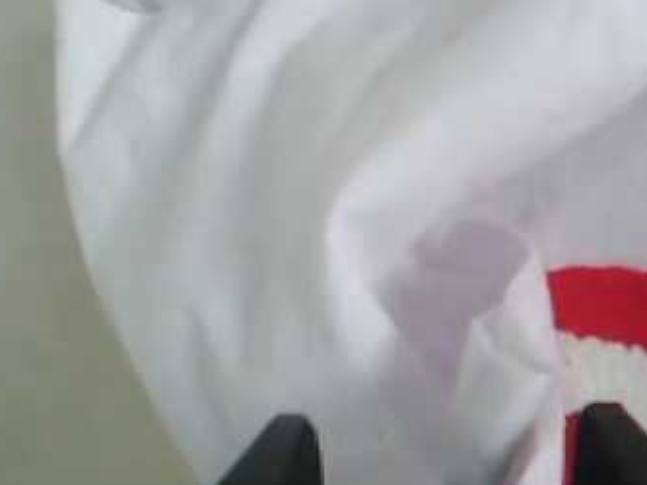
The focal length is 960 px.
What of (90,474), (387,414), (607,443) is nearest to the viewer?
(607,443)

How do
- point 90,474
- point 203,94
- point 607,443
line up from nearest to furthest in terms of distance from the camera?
1. point 607,443
2. point 203,94
3. point 90,474

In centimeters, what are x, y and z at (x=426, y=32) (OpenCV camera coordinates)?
(1.7, -3.5, 15.9)

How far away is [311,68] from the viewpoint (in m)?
0.167

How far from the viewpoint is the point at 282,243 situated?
151 millimetres

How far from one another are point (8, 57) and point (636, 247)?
22.7 cm

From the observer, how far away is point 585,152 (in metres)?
0.149

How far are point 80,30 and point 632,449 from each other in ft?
0.527

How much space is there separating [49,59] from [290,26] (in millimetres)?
136

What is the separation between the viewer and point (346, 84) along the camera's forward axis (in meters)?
0.159

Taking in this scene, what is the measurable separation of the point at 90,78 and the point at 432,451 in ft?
0.378

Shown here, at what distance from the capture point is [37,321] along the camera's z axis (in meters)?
0.271

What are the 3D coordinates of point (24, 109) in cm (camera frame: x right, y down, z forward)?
(-8.7, -3.9, 29.6)

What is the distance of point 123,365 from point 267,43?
0.099m

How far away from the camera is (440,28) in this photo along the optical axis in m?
0.158

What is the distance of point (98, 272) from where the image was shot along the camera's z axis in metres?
0.196

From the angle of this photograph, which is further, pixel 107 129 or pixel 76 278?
pixel 76 278

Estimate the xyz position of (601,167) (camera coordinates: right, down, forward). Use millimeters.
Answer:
(44, -12, 147)

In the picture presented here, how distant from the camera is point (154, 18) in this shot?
209 millimetres

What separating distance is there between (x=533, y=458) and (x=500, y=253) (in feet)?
0.121

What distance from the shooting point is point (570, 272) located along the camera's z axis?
0.489 ft

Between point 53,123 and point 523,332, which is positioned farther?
point 53,123

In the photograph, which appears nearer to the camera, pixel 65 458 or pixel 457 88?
pixel 457 88
